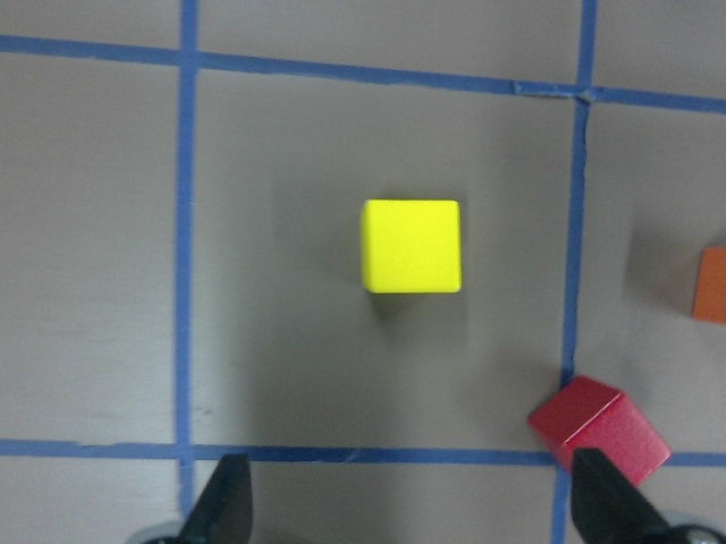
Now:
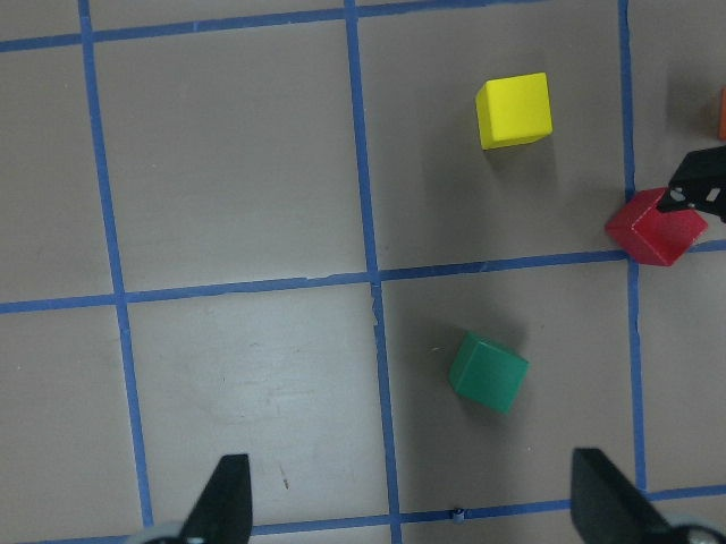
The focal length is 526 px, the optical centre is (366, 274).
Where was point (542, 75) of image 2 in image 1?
[452, 203]
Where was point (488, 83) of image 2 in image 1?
[370, 203]
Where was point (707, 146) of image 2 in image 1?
[675, 325]
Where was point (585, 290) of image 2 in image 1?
[491, 505]
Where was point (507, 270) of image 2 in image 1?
[383, 464]
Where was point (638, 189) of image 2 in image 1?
[577, 373]
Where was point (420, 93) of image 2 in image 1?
[285, 195]
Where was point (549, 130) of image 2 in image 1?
[456, 284]
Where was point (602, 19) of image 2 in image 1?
[552, 131]
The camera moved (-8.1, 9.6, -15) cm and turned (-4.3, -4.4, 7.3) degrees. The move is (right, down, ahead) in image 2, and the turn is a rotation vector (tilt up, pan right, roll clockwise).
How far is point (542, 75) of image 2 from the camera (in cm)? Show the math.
Match in image 1: (452, 203)
Lens distortion: small
Without the rotation = (452, 203) rotated by (4.3, 4.4, -7.3) degrees = (483, 148)
Shift in y = 148 - 75 = 73 px
Pixels from centre = 148 - 274 = -126 px
Depth = (focal length × move down - pixels from centre × move ahead) / shift = (526 × 9.6 - (-126) × (-15)) / 73 = (5049.6 - 1890) / 73 = 3159.6 / 73 = 43.3 cm
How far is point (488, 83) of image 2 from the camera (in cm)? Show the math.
Match in image 1: (370, 203)
Lens distortion: small
Without the rotation = (370, 203) rotated by (4.3, 4.4, -7.3) degrees = (399, 160)
Shift in x = 399 - 488 = -89 px
Pixels from centre = 399 - 366 = 33 px
Depth = (focal length × move right - pixels from centre × move ahead) / shift = (526 × (-8.1) - 33 × (-15)) / (-89) = (-4260.6 - (-495)) / (-89) = -3765.6 / (-89) = 42.3 cm
